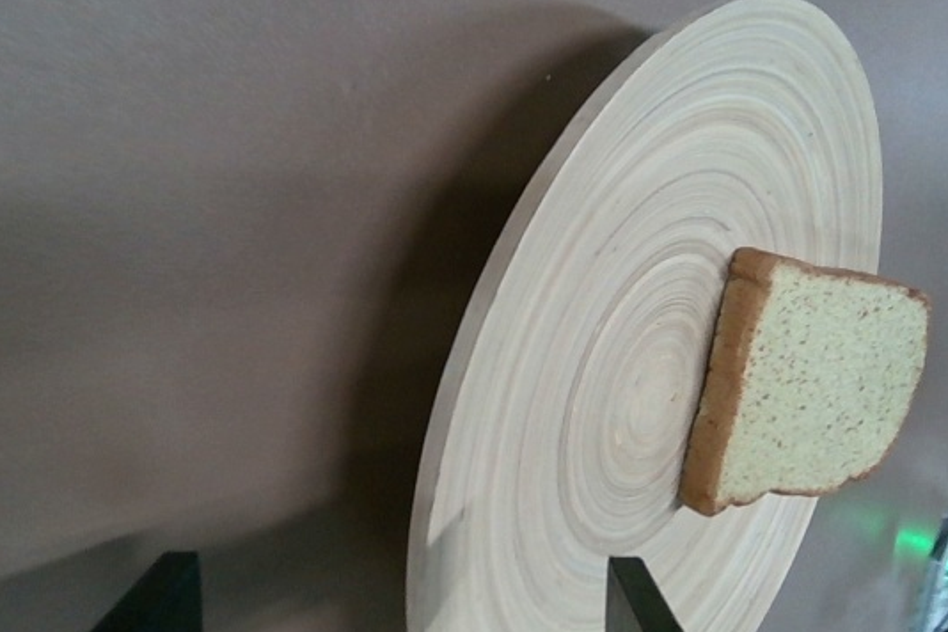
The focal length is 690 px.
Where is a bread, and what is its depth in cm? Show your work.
Pixel: (815, 382)
Opposite edges: (784, 494), (837, 269)
Span in the image = √((837 − 784)² + (494 − 269)²) = 231 px
Actual span ≈ 10.8 cm
Distance from the camera = focal length × actual span / span in the image = 690 × 10.8 / 231 = 32.3 cm
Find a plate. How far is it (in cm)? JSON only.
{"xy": [586, 409], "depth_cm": 24.3}
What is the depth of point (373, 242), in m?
0.18
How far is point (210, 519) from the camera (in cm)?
16.5
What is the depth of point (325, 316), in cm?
17.5
